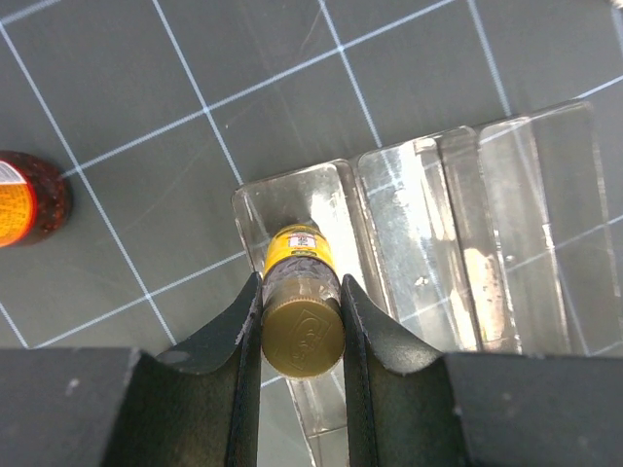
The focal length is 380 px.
Camera-to-point (409,180) range? No need to be exact.

About 12in

What is the true 3D distance from point (344,230) to point (482,121)? No need to be exact.

About 5in

I'm checking: point (344,230) further than 5in from the camera?

Yes

Tell me the distance from the camera to point (5,137). No need to be exact.

About 11in

From the camera, how far is point (482,121)? No need to be exact.

About 12in

Depth of point (436,138) from the viewer? No need to be exact.

About 12in

Distance, point (409,180) to point (214,70)? No need to be exact.

About 7in

does point (242,323) exceed 6in in distance from the camera

No

